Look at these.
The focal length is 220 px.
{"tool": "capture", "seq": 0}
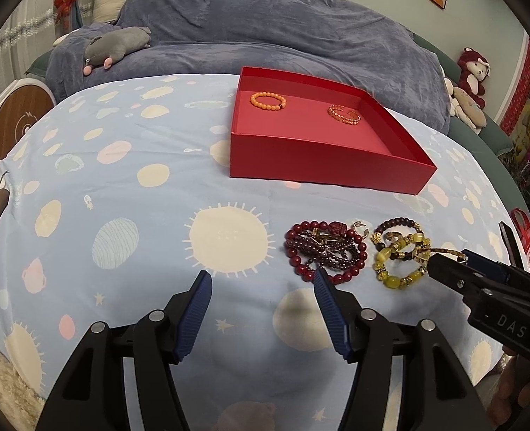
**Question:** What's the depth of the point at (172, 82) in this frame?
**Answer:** 35.5 cm

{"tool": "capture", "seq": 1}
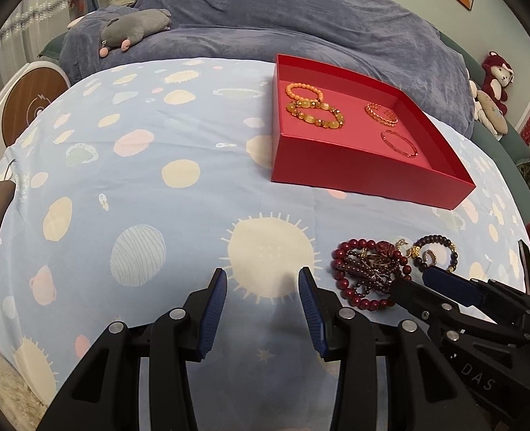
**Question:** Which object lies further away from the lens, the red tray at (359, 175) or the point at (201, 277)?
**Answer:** the red tray at (359, 175)

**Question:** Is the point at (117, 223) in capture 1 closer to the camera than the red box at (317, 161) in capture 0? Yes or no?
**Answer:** yes

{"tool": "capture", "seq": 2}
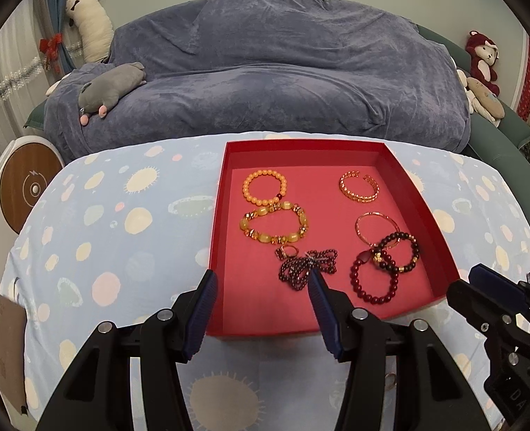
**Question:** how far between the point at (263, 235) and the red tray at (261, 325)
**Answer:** 9.6 cm

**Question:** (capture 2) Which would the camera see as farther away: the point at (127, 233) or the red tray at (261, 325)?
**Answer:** the point at (127, 233)

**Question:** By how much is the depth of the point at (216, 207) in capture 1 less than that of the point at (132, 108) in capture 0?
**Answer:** 11.7 cm

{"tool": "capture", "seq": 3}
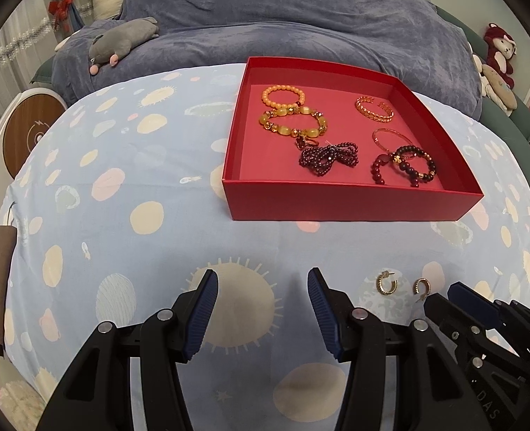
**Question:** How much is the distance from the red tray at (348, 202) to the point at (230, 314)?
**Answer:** 11.1 cm

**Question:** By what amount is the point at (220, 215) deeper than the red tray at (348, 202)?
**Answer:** 2.8 cm

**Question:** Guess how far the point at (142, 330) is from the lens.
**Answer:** 6.4 cm

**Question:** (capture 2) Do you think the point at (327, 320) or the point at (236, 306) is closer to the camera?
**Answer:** the point at (327, 320)

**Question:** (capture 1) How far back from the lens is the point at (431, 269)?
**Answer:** 13.2 cm

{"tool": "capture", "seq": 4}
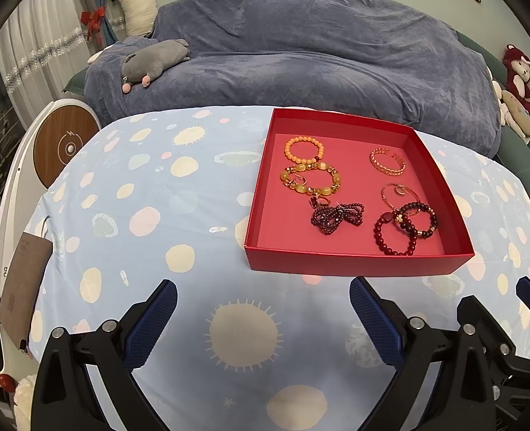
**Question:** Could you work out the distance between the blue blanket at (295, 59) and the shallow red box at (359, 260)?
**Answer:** 95.3 cm

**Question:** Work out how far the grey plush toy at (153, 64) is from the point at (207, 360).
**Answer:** 113.9 cm

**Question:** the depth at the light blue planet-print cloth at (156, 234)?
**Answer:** 23.4 cm

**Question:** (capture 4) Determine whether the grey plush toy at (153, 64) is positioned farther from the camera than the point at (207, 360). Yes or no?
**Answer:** yes

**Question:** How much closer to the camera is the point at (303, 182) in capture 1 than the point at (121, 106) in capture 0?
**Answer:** 10.4 cm

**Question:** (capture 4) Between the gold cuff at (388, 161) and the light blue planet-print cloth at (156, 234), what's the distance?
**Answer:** 34.9 cm

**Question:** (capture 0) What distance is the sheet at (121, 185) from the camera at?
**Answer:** 17.7 cm

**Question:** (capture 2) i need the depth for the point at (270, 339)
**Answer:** 17.0 cm

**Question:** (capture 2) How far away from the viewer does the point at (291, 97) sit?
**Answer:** 69.4 cm

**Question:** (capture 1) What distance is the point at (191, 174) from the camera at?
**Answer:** 17.4 cm

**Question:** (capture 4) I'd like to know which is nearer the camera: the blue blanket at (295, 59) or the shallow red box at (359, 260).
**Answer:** the shallow red box

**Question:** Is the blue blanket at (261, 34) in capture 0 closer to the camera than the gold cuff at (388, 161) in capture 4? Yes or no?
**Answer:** no

